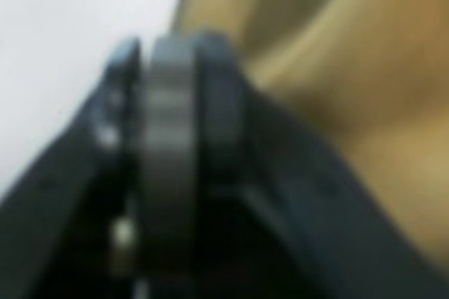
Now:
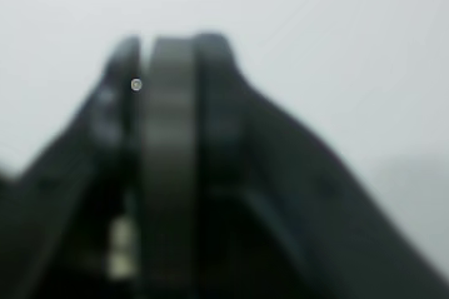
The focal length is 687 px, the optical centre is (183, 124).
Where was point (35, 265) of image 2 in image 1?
on the gripper
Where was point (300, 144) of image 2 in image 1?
on the gripper
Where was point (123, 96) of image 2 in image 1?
on the gripper
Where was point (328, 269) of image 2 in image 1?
on the gripper
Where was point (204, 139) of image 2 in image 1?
on the gripper
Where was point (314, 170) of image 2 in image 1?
on the gripper
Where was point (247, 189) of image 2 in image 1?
on the gripper
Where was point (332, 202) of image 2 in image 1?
on the gripper
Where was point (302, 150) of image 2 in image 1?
on the gripper
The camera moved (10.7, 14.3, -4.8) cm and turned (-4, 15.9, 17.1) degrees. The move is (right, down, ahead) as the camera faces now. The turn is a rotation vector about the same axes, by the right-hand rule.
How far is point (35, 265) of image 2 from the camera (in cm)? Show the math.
In image 1: it moves with the camera, so can't triangulate
Estimated depth ≈ 7.1 cm
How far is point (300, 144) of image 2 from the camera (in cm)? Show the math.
In image 1: it moves with the camera, so can't triangulate
Estimated depth ≈ 9.0 cm
